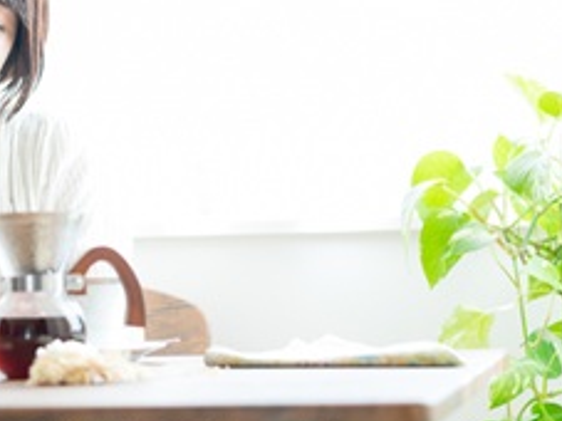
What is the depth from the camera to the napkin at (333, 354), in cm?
160.0
